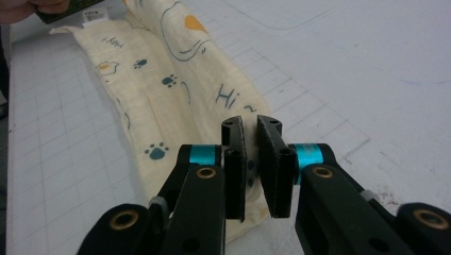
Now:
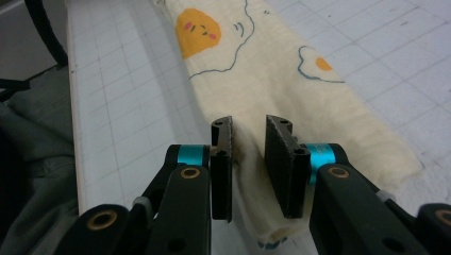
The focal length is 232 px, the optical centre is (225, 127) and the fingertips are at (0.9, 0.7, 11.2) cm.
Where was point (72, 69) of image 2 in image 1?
[11, 128]
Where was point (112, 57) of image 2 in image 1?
[50, 117]
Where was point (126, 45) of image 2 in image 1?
[65, 105]
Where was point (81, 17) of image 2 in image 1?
[24, 76]
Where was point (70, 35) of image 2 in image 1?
[12, 94]
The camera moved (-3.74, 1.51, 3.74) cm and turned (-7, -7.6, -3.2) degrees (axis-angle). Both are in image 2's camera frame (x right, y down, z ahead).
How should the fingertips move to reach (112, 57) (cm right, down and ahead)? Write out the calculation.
Match in image 1: (50, 117)
Lens distortion: small
Corrected for the turn = (50, 117) rotated by (7, 7.6, 3.2) degrees = (94, 82)
Disparity in y = 82 - 57 = 25 px
Pixels from centre = 82 - 127 = -45 px
Depth = (focal length · move down - pixels from centre · move ahead) / disparity = (232 · 1.51 - (-45) · 3.74) / 25 = (350.32 - (-168.3)) / 25 = 518.62 / 25 = 20.7 cm
Right of the camera = (x - centre x) · depth / focal length = (112 - 225) · 20.7 / 232 = -10.1 cm
Down from the camera = (y - centre y) · depth / focal length = (57 - 127) · 20.7 / 232 = -6.2 cm
Offset = (right, down, depth) - fingertips = (-10.1, -6.2, 20.7) - (0.9, 0.7, 11.2) = (-11.0, -6.9, 9.5) cm
Between the fingers? no
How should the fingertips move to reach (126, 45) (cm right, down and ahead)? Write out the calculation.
Match in image 1: (65, 105)
Lens distortion: small
Corrected for the turn = (65, 105) rotated by (7, 7.6, 3.2) degrees = (106, 71)
Disparity in y = 71 - 45 = 26 px
Pixels from centre = 71 - 127 = -56 px
Depth = (focal length · move down - pixels from centre · move ahead) / disparity = (232 · 1.51 - (-56) · 3.74) / 26 = (350.32 - (-209.44)) / 26 = 559.76 / 26 = 21.5 cm
Right of the camera ≈ -9.3 cm
Down from the camera ≈ -7.7 cm
Offset = (right, down, depth) - fingertips = (-9.3, -7.7, 21.5) - (0.9, 0.7, 11.2) = (-10.2, -8.4, 10.3) cm
Between the fingers? no
